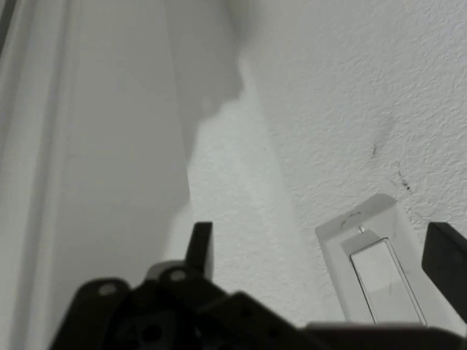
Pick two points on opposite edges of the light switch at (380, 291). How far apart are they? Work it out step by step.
Physical size ≈ 3.2 cm
Opposite edges: (365, 298), (405, 280)
Apparent size = √((405 − 365)² + (298 − 280)²) = 44 px
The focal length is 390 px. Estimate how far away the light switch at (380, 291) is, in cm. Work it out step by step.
Depth = focal length × physical size ÷ apparent size = 390 × 3.2 ÷ 44 = 28.4 cm
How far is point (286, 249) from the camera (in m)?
0.331
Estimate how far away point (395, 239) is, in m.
0.292
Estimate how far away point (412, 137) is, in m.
0.312
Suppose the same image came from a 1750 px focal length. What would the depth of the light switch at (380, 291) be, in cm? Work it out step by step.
Depth = focal length × physical size ÷ apparent size = 1750 × 3.2 ÷ 44 = 127.3 cm
